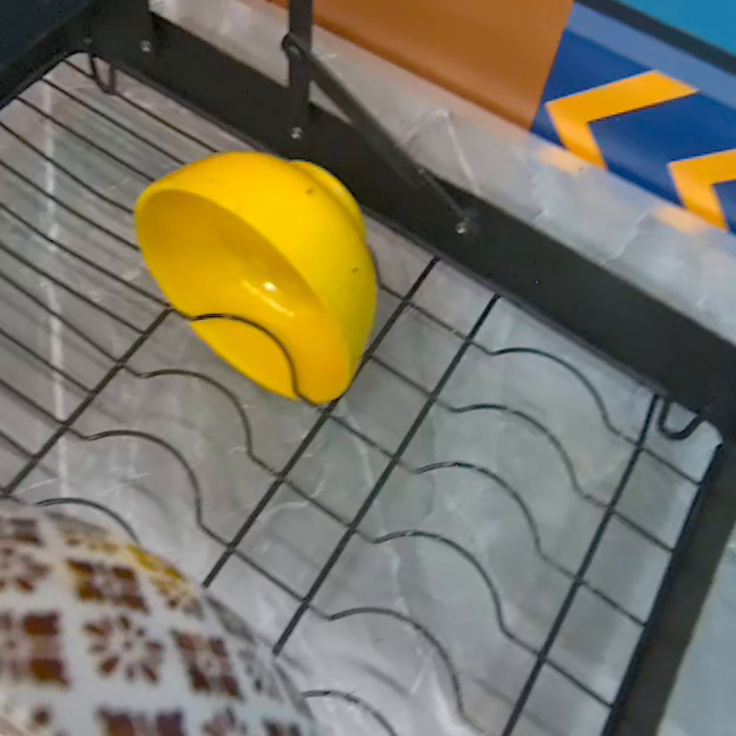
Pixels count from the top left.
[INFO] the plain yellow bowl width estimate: 0.094 m
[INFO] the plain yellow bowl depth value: 0.359 m
